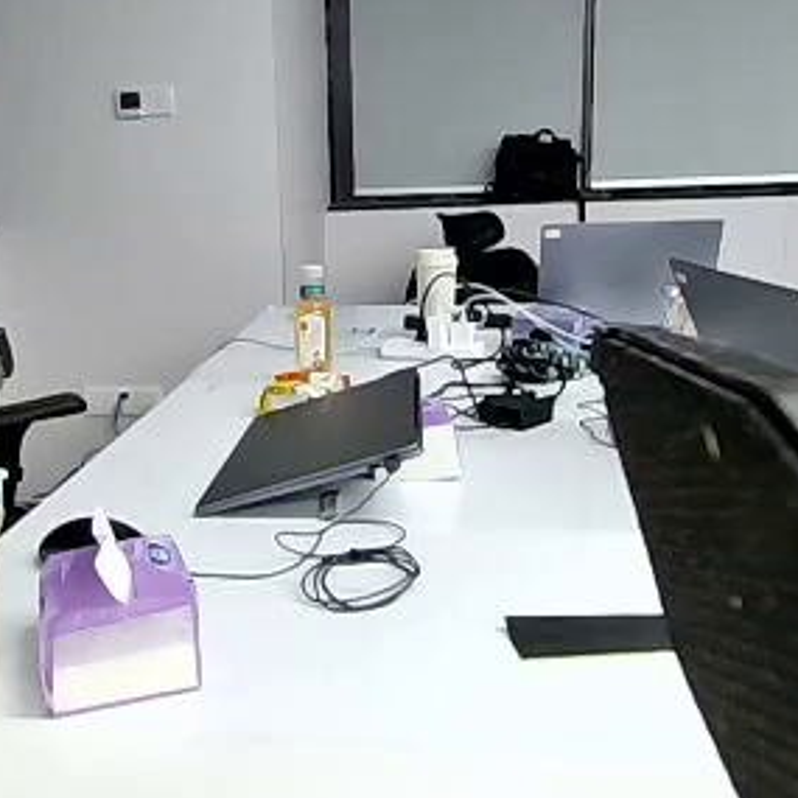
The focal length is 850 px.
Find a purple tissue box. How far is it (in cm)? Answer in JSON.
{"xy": [110, 651], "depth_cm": 53.6}
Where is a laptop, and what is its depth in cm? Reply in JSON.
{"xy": [606, 273], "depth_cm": 154.4}
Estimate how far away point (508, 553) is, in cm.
73.6
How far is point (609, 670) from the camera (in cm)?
56.3
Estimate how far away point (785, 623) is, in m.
0.064
